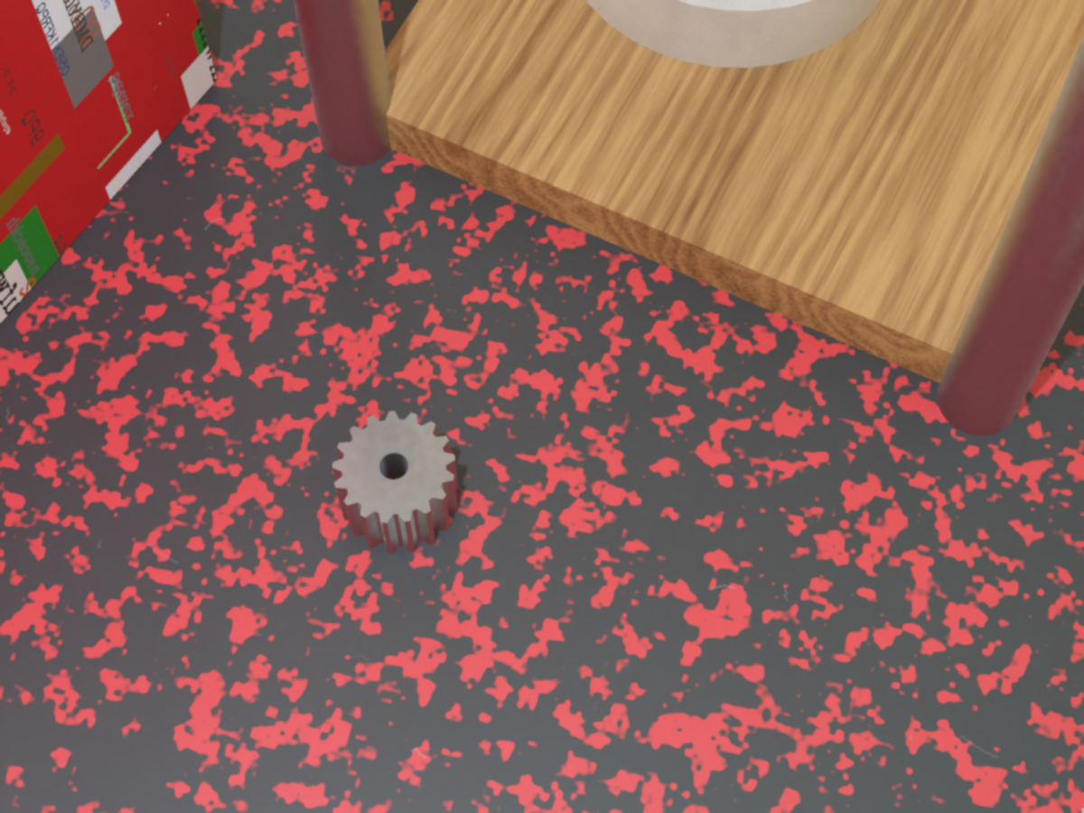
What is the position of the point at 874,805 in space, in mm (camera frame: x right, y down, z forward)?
(76, 91, 424)

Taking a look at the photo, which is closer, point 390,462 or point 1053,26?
point 390,462

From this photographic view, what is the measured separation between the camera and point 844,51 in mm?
498

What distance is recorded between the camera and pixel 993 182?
479 mm

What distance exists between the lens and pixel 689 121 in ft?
1.601

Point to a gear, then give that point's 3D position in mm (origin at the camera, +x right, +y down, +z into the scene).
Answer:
[397,482], at (-34, 18, 438)

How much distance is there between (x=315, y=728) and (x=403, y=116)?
163mm

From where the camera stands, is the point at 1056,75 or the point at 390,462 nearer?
the point at 390,462

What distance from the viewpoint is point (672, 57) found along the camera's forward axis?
0.497 metres

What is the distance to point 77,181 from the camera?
0.477m

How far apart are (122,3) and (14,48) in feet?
0.124

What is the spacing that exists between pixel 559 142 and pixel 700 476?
0.317 feet

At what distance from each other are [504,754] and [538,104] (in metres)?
0.172

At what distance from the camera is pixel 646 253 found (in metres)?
0.486

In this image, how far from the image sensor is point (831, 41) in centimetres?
49.7

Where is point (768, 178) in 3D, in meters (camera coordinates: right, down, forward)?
(0.059, -0.059, 0.480)

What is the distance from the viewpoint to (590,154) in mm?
484

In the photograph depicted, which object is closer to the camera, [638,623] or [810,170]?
[638,623]
